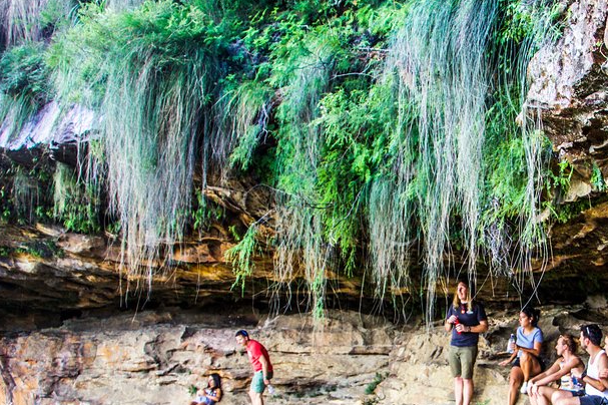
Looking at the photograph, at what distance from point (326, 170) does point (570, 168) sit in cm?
183

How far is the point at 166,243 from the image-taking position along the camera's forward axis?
543 cm

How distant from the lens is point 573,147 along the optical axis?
118 inches

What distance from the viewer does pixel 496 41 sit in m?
3.64

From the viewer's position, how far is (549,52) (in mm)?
2860

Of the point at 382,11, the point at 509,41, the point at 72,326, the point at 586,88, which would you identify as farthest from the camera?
the point at 72,326

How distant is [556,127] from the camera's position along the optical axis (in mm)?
2928

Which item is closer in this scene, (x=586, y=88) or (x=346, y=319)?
(x=586, y=88)

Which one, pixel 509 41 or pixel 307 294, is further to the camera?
pixel 307 294

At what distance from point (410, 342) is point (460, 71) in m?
3.75

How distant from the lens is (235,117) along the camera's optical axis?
492 cm

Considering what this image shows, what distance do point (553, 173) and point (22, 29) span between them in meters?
5.97

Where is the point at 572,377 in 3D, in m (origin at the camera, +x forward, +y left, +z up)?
(4.61, -2.14, -1.39)

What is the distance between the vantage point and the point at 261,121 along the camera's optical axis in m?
4.81

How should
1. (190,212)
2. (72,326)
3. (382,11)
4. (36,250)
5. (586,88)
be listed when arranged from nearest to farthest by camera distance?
1. (586,88)
2. (382,11)
3. (190,212)
4. (36,250)
5. (72,326)

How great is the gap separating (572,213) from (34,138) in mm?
4768

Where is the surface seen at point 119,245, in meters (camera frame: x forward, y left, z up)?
(6.35, 2.00, -0.46)

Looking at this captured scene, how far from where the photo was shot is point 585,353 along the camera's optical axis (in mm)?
5293

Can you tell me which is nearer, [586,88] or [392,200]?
[586,88]

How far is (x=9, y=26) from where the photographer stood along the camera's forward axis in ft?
21.8

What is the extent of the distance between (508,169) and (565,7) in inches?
42.0

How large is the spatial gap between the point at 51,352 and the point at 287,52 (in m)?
5.71

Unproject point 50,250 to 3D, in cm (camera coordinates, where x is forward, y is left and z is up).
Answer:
(664, 286, -54)
